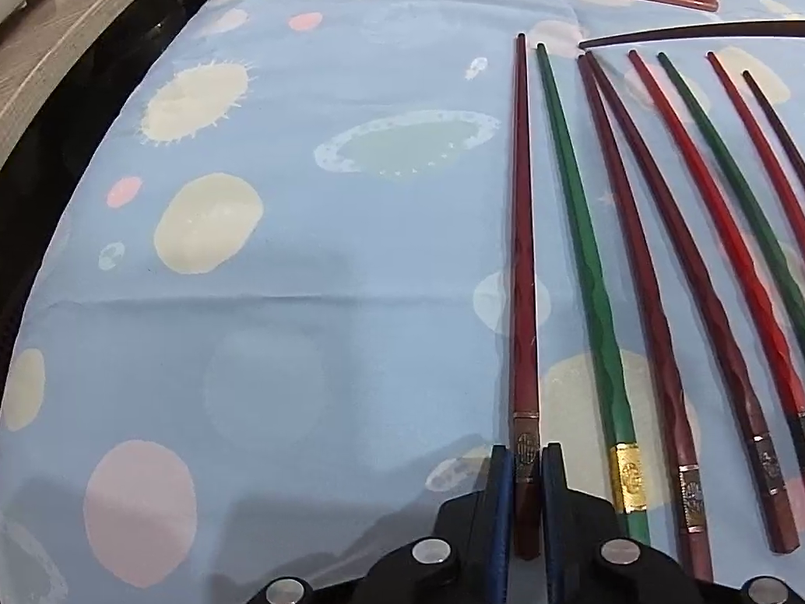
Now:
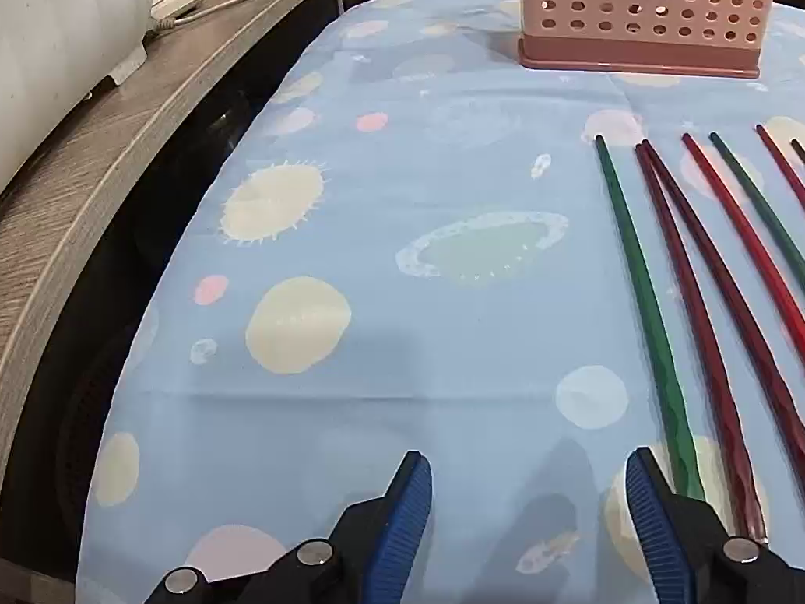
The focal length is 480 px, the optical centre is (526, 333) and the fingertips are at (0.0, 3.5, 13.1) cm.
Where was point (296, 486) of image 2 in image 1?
[197, 394]
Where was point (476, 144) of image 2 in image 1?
[412, 45]
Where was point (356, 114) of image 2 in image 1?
[291, 14]
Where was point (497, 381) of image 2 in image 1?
[411, 280]
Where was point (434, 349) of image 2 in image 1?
[346, 245]
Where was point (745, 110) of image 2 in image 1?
[698, 38]
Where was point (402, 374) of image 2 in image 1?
[310, 272]
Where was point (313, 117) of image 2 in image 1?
[246, 17]
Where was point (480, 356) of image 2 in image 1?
[395, 253]
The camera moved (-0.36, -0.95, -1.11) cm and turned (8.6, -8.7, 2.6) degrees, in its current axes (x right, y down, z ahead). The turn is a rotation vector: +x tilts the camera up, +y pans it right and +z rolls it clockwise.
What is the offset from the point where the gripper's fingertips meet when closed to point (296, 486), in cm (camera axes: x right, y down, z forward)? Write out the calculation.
In image 1: (197, 394)
Lens distortion: too large to triangulate
Depth by eye: about 14.3 cm
Right of the camera: about -7.8 cm
Down from the camera: about 5.2 cm
Offset = (right, down, depth) - fingertips = (-7.8, 5.2, 14.3) - (0.0, 3.5, 13.1) = (-7.8, 1.7, 1.2) cm
Between the fingers? no
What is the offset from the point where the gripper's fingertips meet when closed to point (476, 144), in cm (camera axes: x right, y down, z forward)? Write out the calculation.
In image 1: (412, 45)
Lens distortion: too large to triangulate
Depth by eye: about 24.4 cm
Right of the camera: about -2.7 cm
Down from the camera: about -10.2 cm
Offset = (right, down, depth) - fingertips = (-2.7, -10.2, 24.4) - (0.0, 3.5, 13.1) = (-2.7, -13.7, 11.3) cm
Between the fingers? no
